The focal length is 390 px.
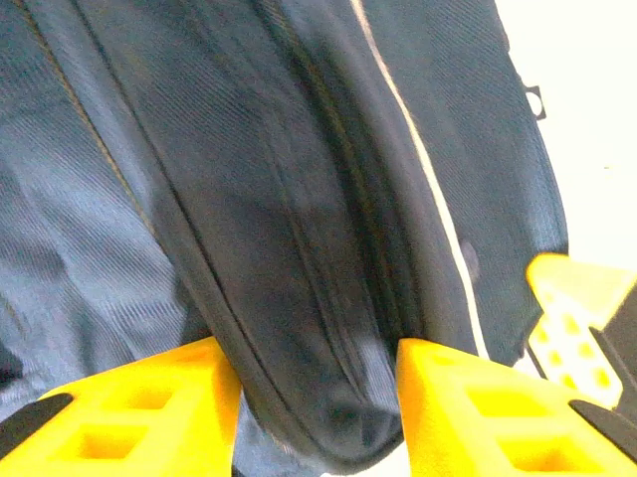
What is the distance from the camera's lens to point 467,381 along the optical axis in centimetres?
6.9

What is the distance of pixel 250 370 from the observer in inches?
3.37

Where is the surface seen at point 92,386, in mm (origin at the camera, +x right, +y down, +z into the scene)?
(-39, 26, 67)

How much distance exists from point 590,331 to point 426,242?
0.362 feet

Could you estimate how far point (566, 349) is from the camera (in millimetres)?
168

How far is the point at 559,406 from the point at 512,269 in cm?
12.3

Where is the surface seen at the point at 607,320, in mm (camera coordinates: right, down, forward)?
(115, 33, 153)

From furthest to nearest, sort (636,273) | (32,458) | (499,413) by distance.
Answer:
(636,273)
(499,413)
(32,458)

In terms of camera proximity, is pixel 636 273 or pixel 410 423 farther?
pixel 636 273

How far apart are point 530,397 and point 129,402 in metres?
0.070

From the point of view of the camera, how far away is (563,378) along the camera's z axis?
0.174 meters

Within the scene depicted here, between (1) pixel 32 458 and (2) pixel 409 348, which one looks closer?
(1) pixel 32 458

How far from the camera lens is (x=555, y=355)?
17.5 centimetres

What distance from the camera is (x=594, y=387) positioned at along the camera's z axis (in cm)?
15.9

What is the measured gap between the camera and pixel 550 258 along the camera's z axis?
0.182 meters

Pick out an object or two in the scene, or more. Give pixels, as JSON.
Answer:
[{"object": "student bag", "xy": [279, 200]}]

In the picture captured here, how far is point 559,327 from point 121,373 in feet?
0.568

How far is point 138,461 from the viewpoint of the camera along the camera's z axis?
0.162 feet
